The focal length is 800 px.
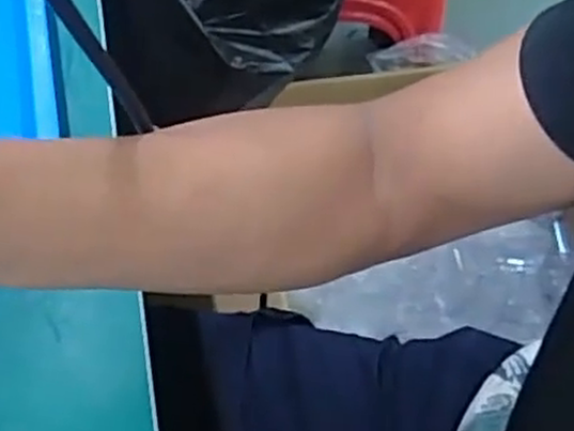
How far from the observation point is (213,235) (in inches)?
11.65

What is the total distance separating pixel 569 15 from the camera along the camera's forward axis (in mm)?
301

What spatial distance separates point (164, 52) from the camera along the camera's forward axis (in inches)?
29.60

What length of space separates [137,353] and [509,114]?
21.6 centimetres

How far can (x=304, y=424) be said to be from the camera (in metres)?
0.60

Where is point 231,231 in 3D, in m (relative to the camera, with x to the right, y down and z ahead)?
(-0.021, 0.006, 0.302)

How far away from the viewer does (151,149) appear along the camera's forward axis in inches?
11.26

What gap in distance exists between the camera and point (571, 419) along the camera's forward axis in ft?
1.09

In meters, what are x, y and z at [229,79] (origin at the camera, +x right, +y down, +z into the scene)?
(-0.059, -0.136, 0.795)

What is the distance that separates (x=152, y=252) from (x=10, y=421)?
169mm

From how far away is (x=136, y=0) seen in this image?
72.4 centimetres

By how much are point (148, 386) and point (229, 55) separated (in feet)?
1.50

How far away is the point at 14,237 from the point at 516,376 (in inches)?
16.22

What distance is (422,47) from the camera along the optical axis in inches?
41.86

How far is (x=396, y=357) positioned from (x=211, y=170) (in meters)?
0.36

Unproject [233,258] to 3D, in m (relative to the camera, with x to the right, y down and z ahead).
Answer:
(-0.021, 0.016, 0.310)

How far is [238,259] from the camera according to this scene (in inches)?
12.32
